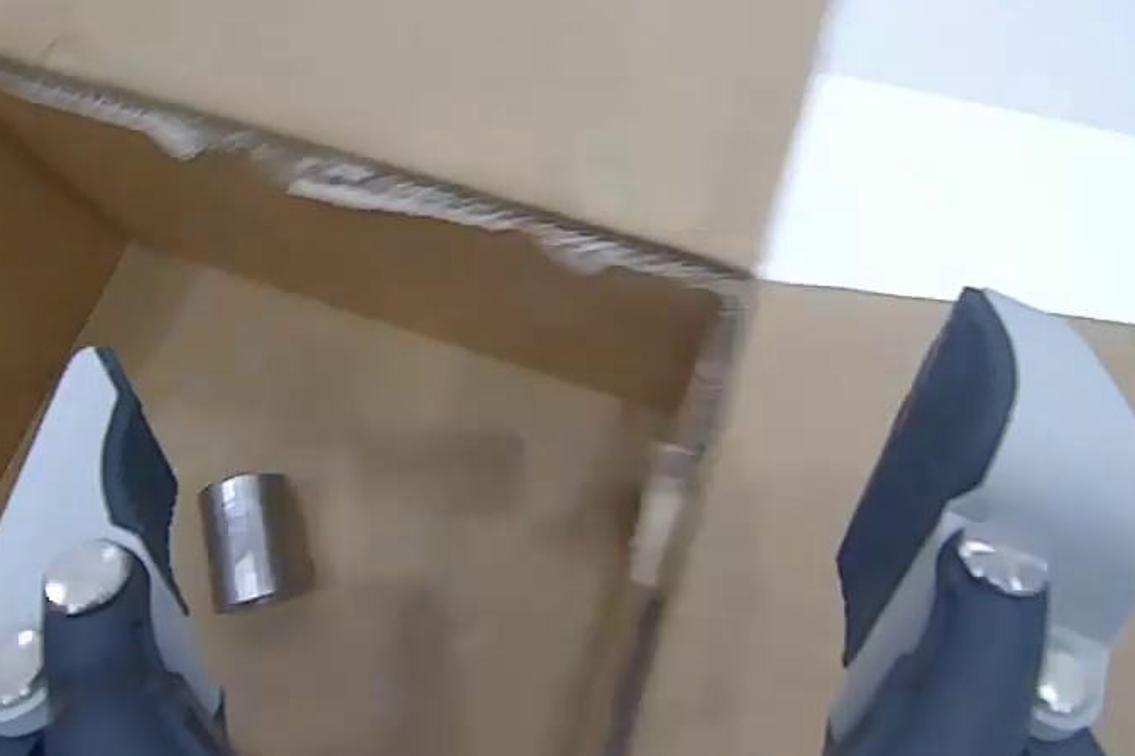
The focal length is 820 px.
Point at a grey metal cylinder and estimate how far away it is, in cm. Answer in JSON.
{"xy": [252, 516], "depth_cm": 33.9}
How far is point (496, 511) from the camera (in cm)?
36.5
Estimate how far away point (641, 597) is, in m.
0.217
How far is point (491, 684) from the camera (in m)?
0.340
